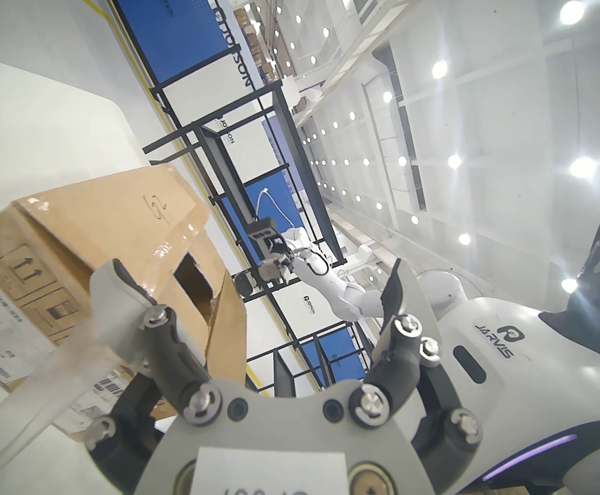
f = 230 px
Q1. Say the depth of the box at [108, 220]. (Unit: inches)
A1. 7.8 inches

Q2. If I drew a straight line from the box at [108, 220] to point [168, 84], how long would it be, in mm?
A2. 3245 millimeters

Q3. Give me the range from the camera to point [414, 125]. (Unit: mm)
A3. 3928 millimeters

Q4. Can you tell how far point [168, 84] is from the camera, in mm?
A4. 2504 millimeters

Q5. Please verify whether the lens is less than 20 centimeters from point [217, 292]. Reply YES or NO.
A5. NO

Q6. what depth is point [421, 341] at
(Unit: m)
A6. 0.078 meters

